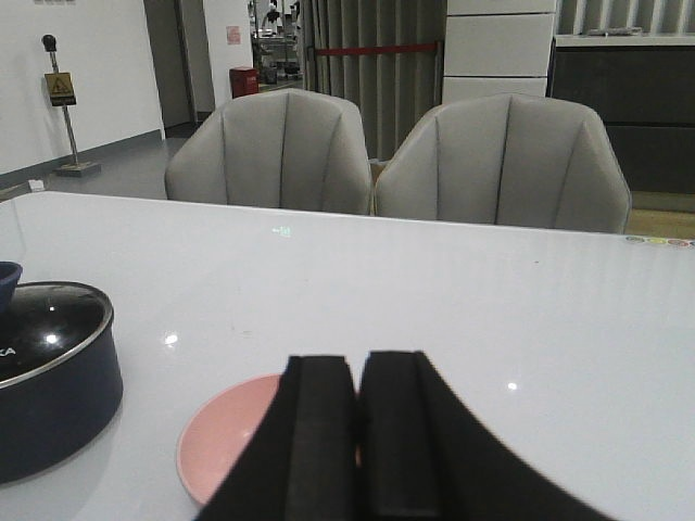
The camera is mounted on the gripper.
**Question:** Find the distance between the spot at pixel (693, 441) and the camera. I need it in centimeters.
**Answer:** 42.6 centimeters

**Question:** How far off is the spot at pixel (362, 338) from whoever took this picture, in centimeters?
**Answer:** 57.5 centimeters

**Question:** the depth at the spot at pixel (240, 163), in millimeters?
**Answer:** 1260 millimeters

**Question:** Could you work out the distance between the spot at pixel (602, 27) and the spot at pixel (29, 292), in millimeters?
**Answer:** 2923 millimeters

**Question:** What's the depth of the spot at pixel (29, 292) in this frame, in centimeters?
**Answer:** 51.4 centimeters

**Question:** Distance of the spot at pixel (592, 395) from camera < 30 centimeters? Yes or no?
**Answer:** no

